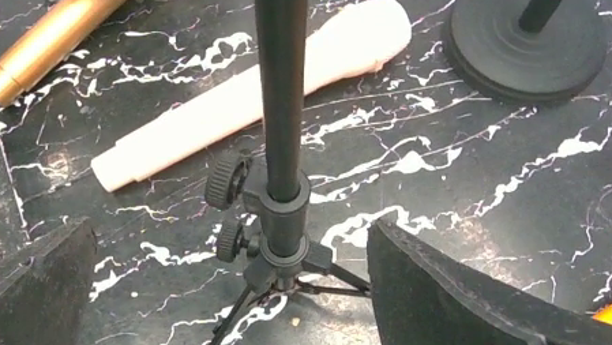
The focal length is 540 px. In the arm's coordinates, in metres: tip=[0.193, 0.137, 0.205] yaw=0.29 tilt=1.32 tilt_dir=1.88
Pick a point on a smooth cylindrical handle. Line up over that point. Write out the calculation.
Smooth cylindrical handle: at (367, 33)
Where the gripper would land: (254, 336)
Offset right in the picture ≈ 0.078 m
Offset up in the picture ≈ 0.184 m
Picture right, in the arm's axes = (cos(yaw), sin(yaw)) = (cos(0.29), sin(0.29)) = (0.958, 0.286)
Picture up, in the arm's axes = (-sin(yaw), cos(yaw)) = (-0.286, 0.958)
Move = offset right * picture right + offset up * picture up = 0.078 * (0.958, 0.286) + 0.184 * (-0.286, 0.958) = (0.022, 0.199) m
Target = tip + move = (0.193, 0.137) + (0.022, 0.199) = (0.215, 0.336) m
Distance to move = sqrt(0.022^2 + 0.199^2) = 0.200 m
Already lined up (within 0.02 m)? 0.200 >= 0.02, so no
